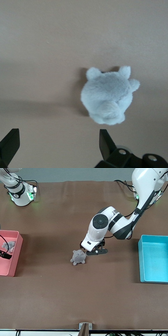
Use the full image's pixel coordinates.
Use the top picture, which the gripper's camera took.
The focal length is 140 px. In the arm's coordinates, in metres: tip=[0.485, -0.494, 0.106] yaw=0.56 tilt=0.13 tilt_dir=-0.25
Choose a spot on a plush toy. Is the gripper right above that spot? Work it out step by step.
Plush toy: pixel (108, 98)
Spot straight below the gripper: (57, 107)
Gap right in the image: about 0.074 m
Gap up in the image: about 0.036 m
Image right, in the arm's axes = (cos(yaw), sin(yaw)) = (cos(0.56), sin(0.56)) = (0.847, 0.531)
Image up, in the arm's axes = (-sin(yaw), cos(yaw)) = (-0.531, 0.847)
Move = gap right * image right + gap up * image up = 0.074 * (0.847, 0.531) + 0.036 * (-0.531, 0.847) = (0.044, 0.070) m
New position = tip + move = (0.485, -0.494) + (0.044, 0.070) = (0.529, -0.424) m
Length of the move = sqrt(0.044^2 + 0.070^2) = 0.083 m
Lined up (within 0.02 m)? 0.083 >= 0.02, so no
